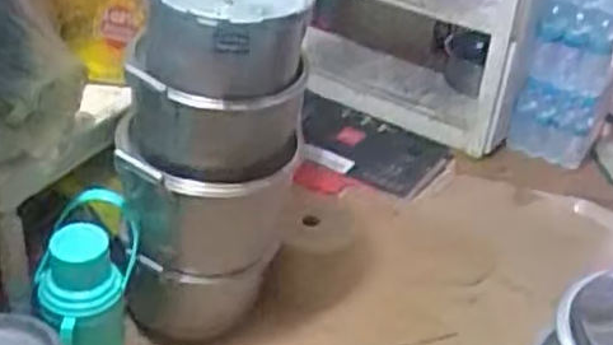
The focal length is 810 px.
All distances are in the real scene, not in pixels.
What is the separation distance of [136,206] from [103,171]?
0.099 meters

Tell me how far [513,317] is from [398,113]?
0.913 meters

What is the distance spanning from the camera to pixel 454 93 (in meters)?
2.682

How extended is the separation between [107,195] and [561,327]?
873 millimetres

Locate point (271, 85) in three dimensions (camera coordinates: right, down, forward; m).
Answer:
(-0.064, -0.159, 1.478)

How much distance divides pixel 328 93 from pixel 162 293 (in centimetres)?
117.6

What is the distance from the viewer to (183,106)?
1442 millimetres

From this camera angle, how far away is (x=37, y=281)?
1.449 m

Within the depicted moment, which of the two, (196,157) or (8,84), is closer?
(8,84)

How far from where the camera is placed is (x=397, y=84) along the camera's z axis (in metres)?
2.696

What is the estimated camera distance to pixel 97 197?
5.300 ft

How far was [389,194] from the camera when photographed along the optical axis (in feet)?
7.856

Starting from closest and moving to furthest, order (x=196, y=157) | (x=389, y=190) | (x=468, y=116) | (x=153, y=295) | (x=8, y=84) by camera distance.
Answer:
(x=8, y=84), (x=196, y=157), (x=153, y=295), (x=389, y=190), (x=468, y=116)

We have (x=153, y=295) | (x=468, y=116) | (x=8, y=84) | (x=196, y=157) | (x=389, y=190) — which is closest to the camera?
(x=8, y=84)

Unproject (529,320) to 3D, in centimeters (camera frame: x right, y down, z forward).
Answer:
(53.4, 35.1, 197.2)

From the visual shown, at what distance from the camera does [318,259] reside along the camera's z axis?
1832mm

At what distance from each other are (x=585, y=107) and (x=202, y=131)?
4.680ft

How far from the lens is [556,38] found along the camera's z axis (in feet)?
8.100

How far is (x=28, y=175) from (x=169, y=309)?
466 mm

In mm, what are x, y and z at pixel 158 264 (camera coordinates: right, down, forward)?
(-298, 183, 1639)

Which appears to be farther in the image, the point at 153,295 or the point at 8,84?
the point at 153,295

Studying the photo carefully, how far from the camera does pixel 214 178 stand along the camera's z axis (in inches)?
59.23

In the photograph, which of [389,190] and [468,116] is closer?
[389,190]
